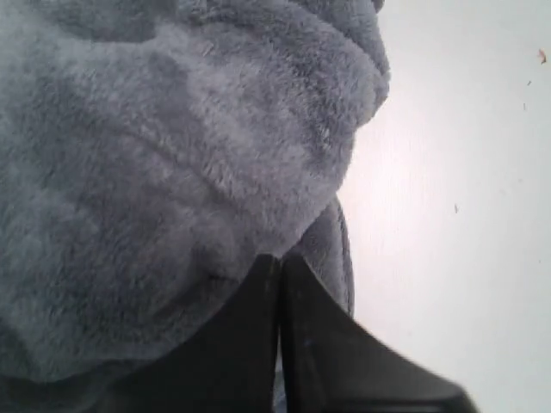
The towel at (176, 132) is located 8 cm from the end effector's fingertips.
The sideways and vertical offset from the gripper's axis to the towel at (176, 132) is 4 cm to the left and 4 cm up.
